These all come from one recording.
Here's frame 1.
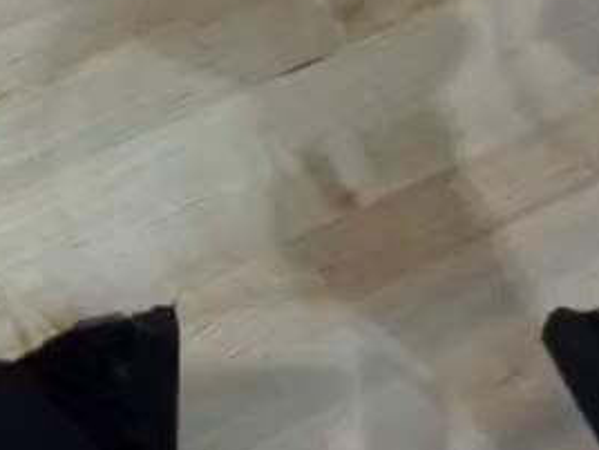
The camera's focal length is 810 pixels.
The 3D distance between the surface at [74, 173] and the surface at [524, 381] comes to 11 inches.
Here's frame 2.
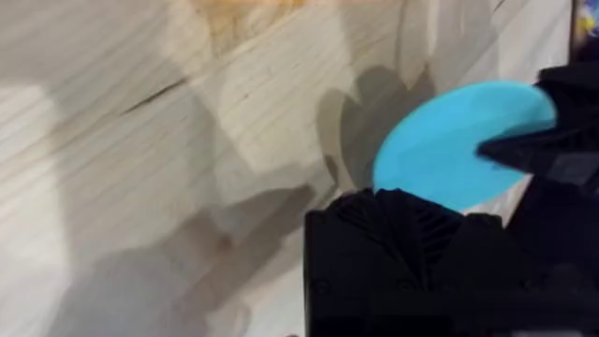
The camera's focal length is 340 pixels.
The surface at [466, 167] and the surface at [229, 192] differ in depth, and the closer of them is the surface at [229, 192].
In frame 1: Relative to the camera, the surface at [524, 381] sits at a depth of 18 inches.
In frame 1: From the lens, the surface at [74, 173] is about 18 inches away.
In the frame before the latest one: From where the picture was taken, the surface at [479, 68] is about 20 inches away.
